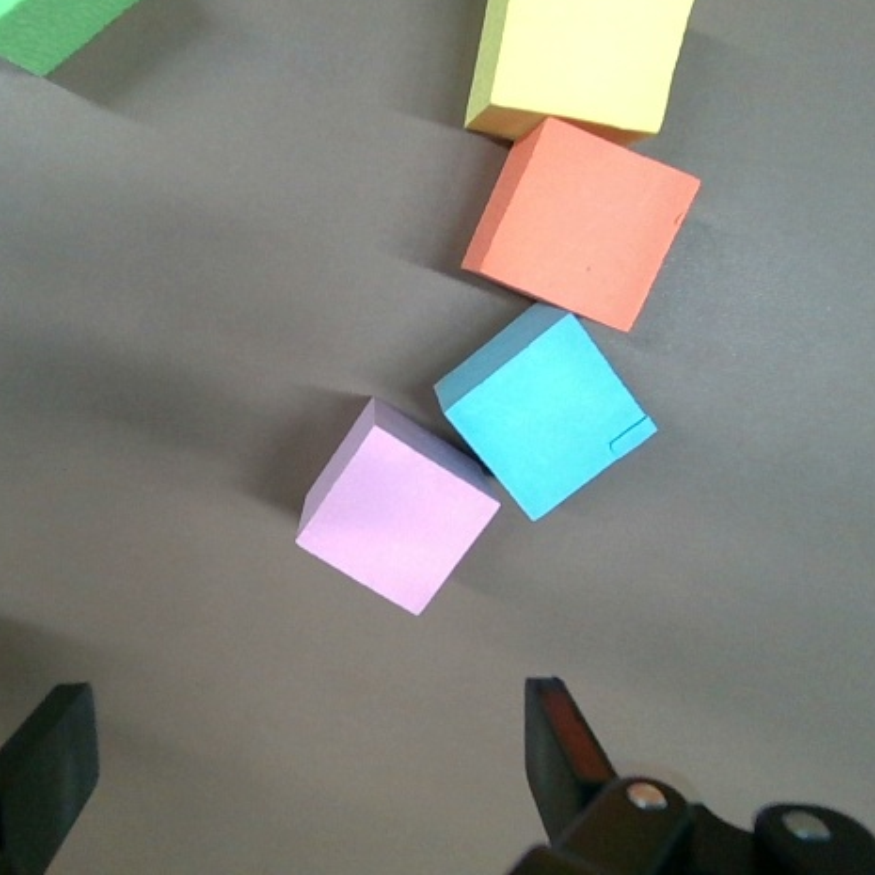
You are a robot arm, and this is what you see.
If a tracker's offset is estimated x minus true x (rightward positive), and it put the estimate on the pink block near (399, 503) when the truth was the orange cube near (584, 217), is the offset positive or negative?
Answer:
Negative.
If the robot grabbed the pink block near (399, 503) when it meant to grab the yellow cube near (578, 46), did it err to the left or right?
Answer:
Left.
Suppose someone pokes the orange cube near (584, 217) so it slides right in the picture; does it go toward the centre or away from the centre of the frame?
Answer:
Away from the centre.
